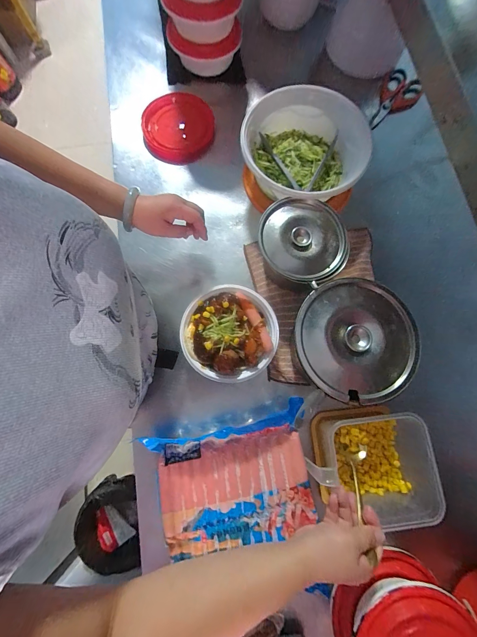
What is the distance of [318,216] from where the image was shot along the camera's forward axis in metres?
0.498

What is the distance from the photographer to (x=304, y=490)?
445 millimetres

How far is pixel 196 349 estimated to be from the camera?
47.0cm

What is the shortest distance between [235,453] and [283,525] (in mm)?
130

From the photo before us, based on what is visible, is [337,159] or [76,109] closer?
[337,159]

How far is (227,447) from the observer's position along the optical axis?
1.511 ft

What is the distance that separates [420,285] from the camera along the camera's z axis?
65.9 cm

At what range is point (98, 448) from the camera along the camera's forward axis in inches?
9.40

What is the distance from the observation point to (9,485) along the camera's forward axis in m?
0.171

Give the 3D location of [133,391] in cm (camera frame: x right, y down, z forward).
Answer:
(-10.1, 7.1, 26.5)

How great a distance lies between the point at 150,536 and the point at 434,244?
833mm

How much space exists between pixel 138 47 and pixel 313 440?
38.21 inches

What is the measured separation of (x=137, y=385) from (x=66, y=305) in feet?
0.328

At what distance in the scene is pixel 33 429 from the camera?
186 millimetres

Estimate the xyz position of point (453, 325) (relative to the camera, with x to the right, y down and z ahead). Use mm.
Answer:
(474, 15, 606)

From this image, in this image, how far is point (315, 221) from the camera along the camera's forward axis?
496 millimetres

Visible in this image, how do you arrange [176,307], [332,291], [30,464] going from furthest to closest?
[176,307]
[332,291]
[30,464]

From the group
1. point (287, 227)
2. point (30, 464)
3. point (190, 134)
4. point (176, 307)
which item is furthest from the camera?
point (190, 134)

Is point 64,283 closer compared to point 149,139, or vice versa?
point 64,283

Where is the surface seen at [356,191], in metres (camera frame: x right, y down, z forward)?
(0.356, -0.383, 0.826)

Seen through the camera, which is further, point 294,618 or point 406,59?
point 406,59

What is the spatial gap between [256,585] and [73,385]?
275mm

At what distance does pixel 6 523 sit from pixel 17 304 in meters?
0.139
